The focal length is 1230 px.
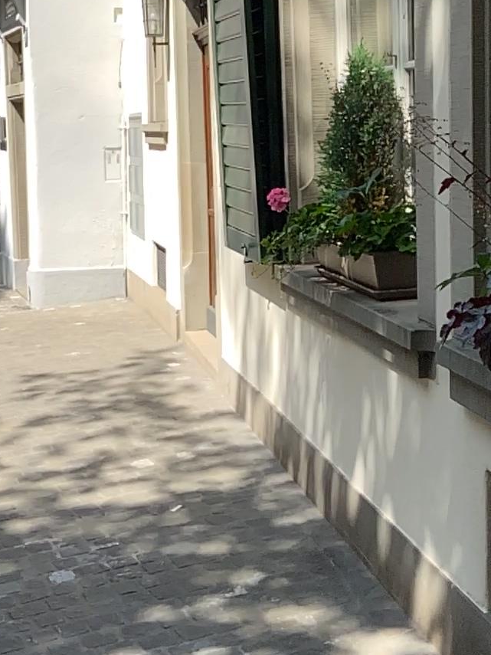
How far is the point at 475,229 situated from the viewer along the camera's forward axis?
9.62 ft

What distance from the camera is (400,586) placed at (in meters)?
3.76

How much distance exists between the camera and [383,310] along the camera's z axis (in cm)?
366

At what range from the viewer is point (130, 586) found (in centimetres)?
401

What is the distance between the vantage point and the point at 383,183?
400cm

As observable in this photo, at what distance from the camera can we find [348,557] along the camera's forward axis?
413 cm
